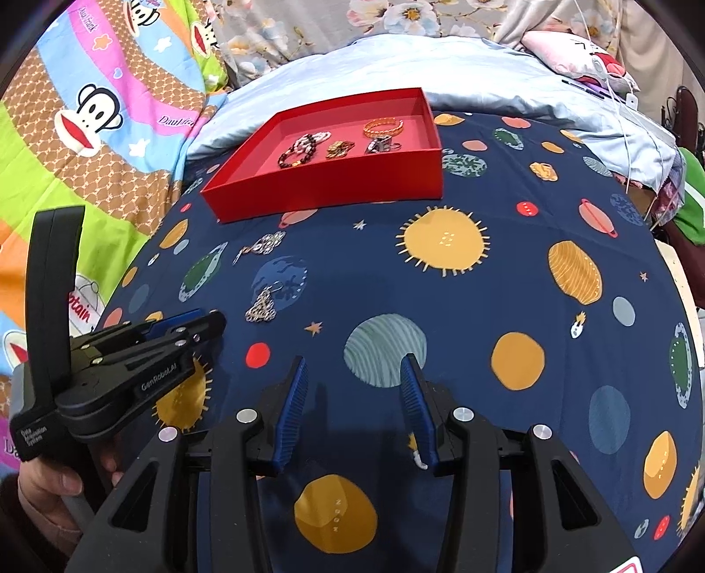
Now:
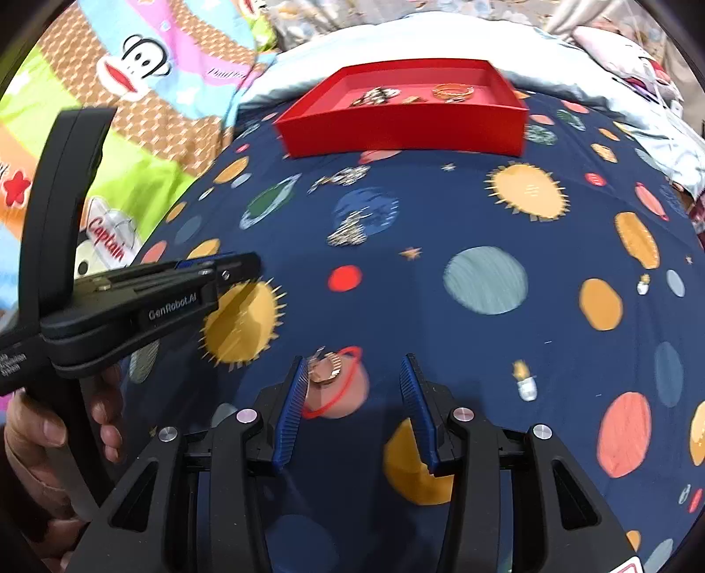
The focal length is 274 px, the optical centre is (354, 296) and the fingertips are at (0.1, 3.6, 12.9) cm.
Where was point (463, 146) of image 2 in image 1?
[379, 197]
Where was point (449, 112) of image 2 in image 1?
[364, 165]
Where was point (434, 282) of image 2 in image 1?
[335, 357]
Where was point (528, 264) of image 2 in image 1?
[431, 328]
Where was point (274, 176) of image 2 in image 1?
[207, 243]
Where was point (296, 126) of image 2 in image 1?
[221, 193]
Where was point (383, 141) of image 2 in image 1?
[301, 201]
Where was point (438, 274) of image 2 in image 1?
[339, 348]
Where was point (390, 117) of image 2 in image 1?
[307, 177]
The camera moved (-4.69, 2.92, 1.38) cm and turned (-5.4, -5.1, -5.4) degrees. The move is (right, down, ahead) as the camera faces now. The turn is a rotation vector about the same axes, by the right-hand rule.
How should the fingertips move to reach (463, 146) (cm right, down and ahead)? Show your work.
In image 1: (379, 197)
Lens distortion: too large to triangulate
Depth by eye ~ 20.4 cm
Right of the camera ~ 9.8 cm
Down from the camera ~ -13.4 cm
Offset = (right, down, depth) - fingertips = (9.8, -13.4, 20.4) - (0.1, 3.6, 12.9) = (9.7, -17.0, 7.5) cm
Is that point where the fingertips would close? no
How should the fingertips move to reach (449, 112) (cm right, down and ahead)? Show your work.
In image 1: (364, 165)
Lens distortion: too large to triangulate
Depth by eye ~ 17.8 cm
Right of the camera ~ 7.9 cm
Down from the camera ~ -15.2 cm
Offset = (right, down, depth) - fingertips = (7.9, -15.2, 17.8) - (0.1, 3.6, 12.9) = (7.8, -18.8, 4.9) cm
Is that point where the fingertips would close? no
